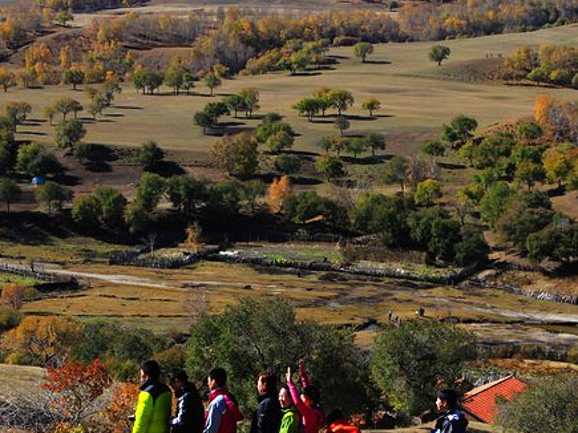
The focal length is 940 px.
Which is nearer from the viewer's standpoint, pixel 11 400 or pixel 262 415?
pixel 262 415

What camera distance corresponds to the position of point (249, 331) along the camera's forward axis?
37.0 metres

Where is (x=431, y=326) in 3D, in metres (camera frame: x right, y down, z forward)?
(6.67, 5.15, 45.12)

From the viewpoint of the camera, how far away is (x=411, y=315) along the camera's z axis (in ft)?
236

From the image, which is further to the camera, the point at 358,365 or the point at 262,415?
the point at 358,365

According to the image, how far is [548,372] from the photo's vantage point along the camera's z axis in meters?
54.5

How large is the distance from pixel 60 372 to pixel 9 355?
2936cm

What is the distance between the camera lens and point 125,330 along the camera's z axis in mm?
56526

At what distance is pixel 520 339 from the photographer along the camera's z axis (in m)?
66.9

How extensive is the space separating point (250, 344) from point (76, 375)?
436 inches

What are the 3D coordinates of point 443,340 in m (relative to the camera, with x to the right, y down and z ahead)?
(6.95, 5.61, 43.43)

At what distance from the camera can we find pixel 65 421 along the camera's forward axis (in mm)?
26723

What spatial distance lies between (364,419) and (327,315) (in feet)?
98.2

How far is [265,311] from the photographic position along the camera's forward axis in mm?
37833

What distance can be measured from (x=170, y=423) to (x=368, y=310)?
203 ft

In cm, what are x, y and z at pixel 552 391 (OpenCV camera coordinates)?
(919, 610, 3385)

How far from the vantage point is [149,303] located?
73.1m

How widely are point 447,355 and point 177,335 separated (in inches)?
945

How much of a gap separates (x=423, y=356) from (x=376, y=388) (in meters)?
3.58

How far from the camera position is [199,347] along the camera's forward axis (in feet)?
134

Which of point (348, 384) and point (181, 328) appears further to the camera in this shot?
point (181, 328)

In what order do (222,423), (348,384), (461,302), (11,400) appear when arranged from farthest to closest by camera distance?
(461,302), (348,384), (11,400), (222,423)

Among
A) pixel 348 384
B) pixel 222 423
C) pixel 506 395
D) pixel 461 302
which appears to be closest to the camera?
pixel 222 423
